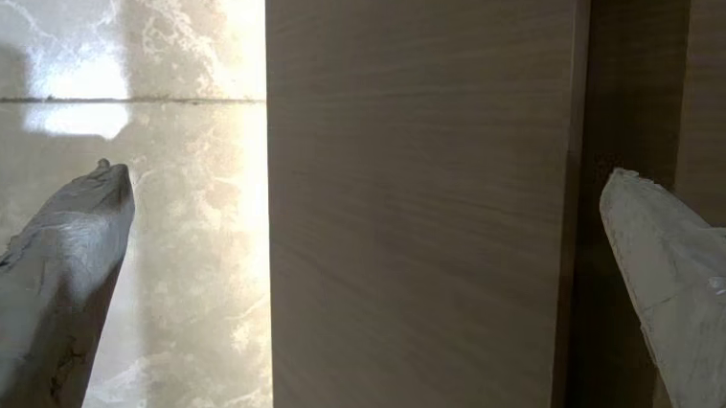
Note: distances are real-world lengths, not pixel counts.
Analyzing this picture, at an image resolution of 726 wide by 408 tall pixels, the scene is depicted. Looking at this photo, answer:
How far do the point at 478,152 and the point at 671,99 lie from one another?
0.223 ft

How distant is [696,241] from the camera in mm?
100

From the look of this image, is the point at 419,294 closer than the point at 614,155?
No

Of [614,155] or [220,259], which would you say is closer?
[614,155]

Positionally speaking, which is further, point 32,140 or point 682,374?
point 32,140

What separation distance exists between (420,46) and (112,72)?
40.8 cm

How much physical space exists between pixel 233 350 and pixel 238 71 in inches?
11.20

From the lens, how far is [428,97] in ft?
0.747

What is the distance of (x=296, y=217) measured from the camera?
1.192 ft

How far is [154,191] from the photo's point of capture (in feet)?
1.896

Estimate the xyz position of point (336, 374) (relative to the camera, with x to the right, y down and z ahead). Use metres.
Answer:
(-0.015, 0.090, 0.325)

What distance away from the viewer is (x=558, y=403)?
0.184m

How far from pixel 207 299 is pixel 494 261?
1.523 ft

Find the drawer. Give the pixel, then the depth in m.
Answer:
(422, 260), 0.240 m

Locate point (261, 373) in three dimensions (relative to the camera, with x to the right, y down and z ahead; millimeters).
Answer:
(-109, 182, 652)

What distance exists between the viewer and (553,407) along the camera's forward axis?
18.4 cm

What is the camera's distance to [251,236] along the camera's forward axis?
2.057 ft

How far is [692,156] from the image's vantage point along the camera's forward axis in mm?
140
